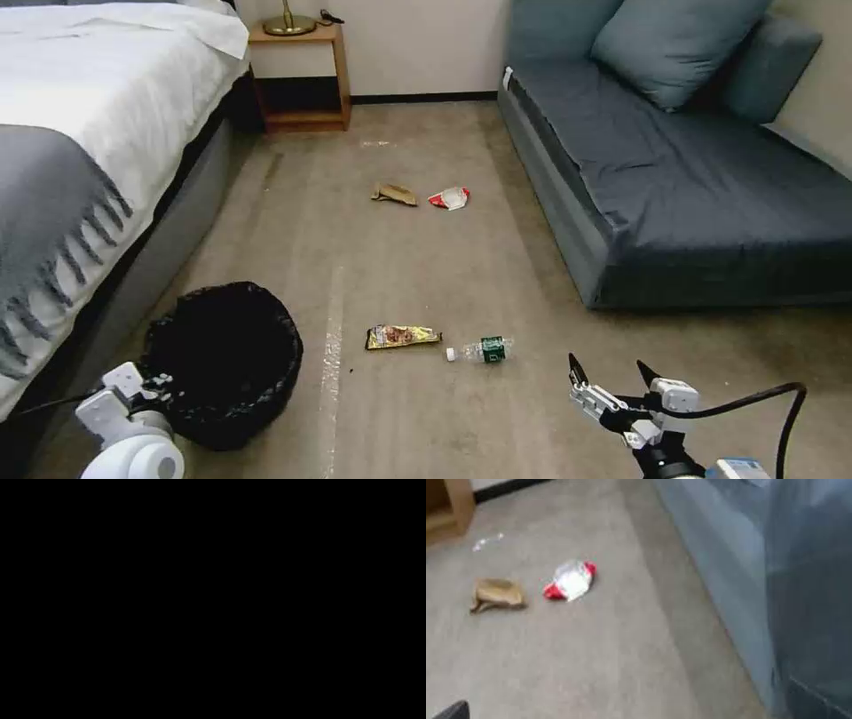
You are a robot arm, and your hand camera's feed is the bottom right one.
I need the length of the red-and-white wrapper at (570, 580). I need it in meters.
0.116 m
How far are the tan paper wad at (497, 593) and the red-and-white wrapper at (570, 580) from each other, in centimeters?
21.2 cm
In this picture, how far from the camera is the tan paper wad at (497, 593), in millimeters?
1133 mm
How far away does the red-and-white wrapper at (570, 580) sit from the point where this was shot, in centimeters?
111.2 cm
